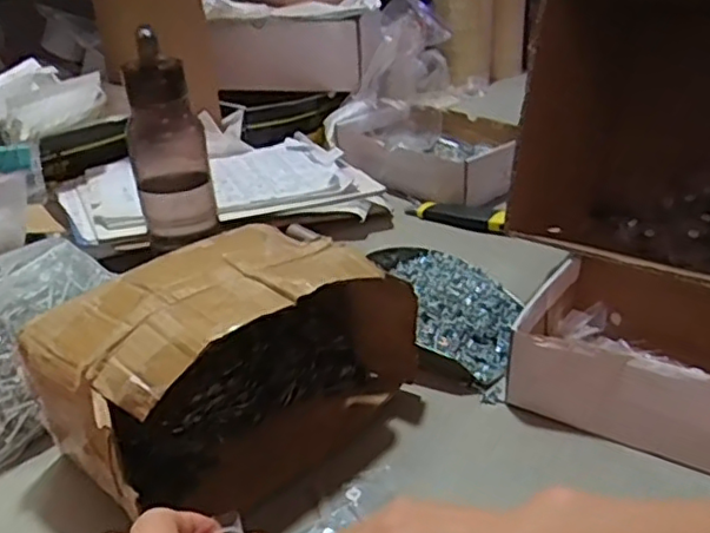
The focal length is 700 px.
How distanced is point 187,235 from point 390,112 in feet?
1.234

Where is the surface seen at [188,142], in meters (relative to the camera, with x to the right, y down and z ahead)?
(-0.147, -0.110, 0.638)

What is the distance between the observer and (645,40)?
67.9cm

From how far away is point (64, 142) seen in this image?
0.872 m

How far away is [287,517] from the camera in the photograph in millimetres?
458

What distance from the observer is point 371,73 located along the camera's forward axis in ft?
3.453

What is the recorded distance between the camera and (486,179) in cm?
86.6

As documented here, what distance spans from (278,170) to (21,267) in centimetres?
37.5

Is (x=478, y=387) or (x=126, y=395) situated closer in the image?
(x=126, y=395)

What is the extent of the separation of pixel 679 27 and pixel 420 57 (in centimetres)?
60.0

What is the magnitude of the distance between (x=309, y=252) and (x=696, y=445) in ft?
0.968

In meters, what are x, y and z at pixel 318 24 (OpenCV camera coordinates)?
(-0.050, -0.336, 0.990)

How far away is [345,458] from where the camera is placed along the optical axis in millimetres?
498

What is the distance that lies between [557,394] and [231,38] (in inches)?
28.26

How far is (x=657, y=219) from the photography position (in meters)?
0.696

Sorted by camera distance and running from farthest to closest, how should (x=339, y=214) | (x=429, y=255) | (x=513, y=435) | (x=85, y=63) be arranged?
1. (x=85, y=63)
2. (x=339, y=214)
3. (x=429, y=255)
4. (x=513, y=435)

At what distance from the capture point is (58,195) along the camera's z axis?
0.865m

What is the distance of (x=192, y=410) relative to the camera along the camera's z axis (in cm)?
49.6

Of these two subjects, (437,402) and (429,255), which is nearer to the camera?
(437,402)

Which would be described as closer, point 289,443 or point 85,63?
point 289,443

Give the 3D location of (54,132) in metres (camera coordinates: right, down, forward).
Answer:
(-0.353, -0.157, 0.857)

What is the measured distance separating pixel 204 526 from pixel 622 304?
406 mm

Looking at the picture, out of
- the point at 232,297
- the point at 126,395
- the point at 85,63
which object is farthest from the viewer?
the point at 85,63
